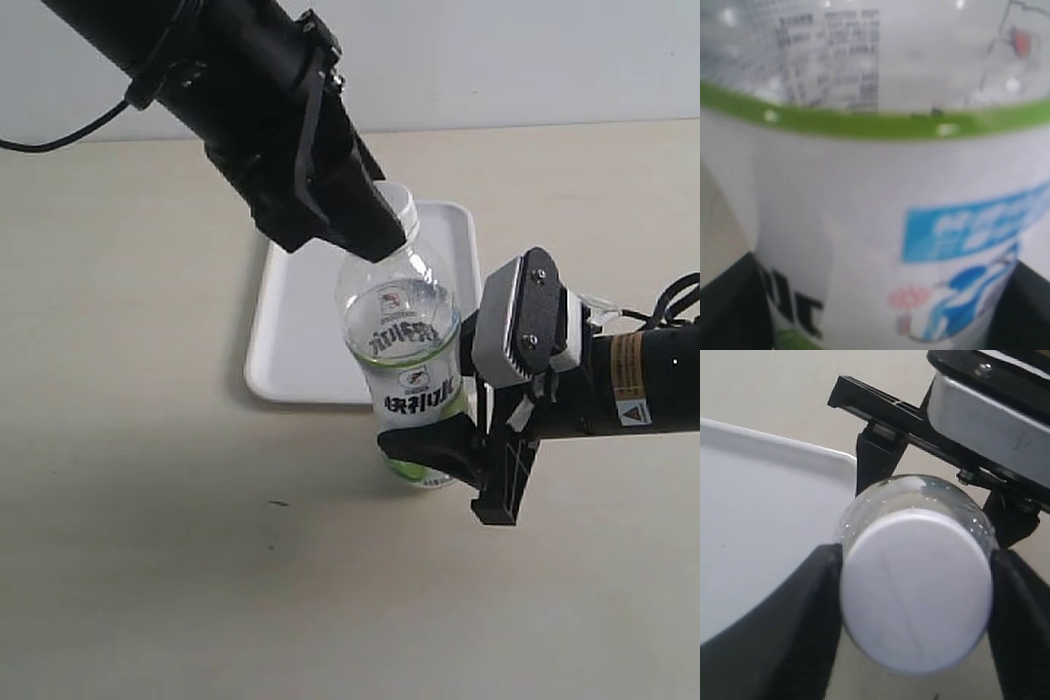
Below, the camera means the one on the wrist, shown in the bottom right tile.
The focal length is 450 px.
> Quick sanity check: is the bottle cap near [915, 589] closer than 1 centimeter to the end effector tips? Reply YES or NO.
NO
